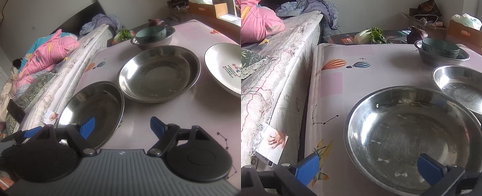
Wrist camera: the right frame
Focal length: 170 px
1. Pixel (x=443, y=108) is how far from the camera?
approximately 10.2 inches
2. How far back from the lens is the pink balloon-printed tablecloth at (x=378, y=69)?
approximately 16.5 inches
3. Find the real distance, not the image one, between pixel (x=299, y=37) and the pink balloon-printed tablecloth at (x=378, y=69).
approximately 14.6 inches
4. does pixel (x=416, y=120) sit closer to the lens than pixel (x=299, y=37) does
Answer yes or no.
yes
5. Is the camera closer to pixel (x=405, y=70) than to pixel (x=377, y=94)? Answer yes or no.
no
